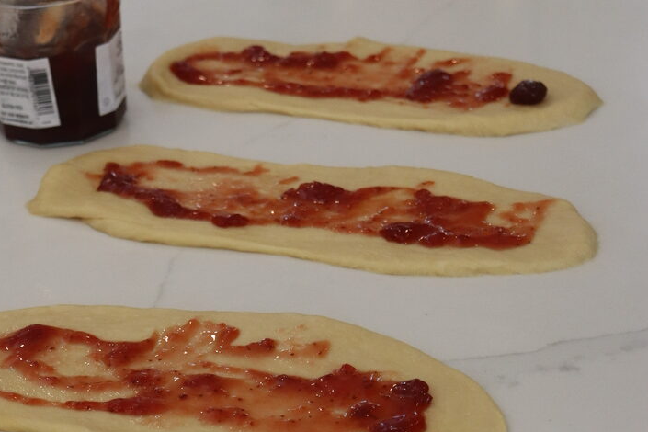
Tell me the distance from the viewpoint to the jam jar label located at 109,73. Tell me briefly.
Answer: The depth is 97.1 cm.
What's the depth of the glass jam jar located at 48,38 in this frame? Tell me briefly.
Answer: Its depth is about 95.1 cm.
